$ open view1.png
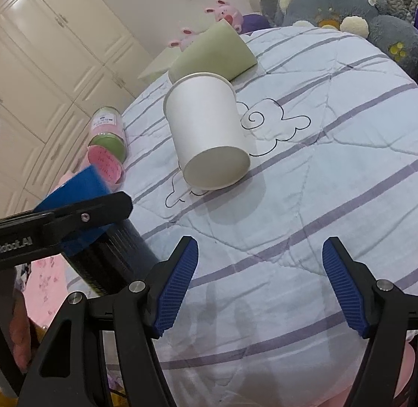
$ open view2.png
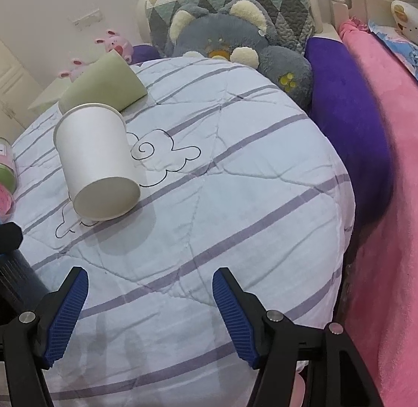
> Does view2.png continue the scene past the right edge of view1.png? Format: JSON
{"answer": "yes"}
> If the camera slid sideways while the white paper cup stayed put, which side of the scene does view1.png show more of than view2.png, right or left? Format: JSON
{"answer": "left"}
